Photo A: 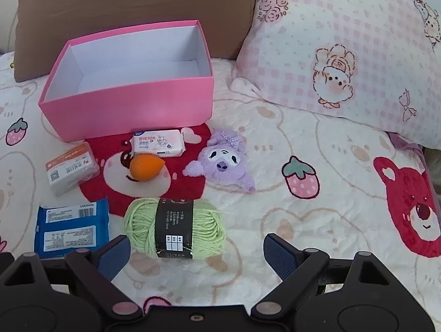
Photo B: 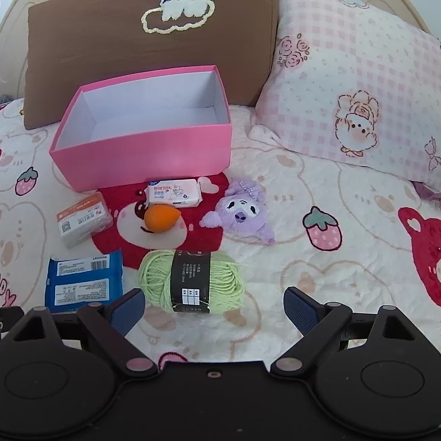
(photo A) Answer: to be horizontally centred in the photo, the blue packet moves right.
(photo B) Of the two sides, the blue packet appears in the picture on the left.
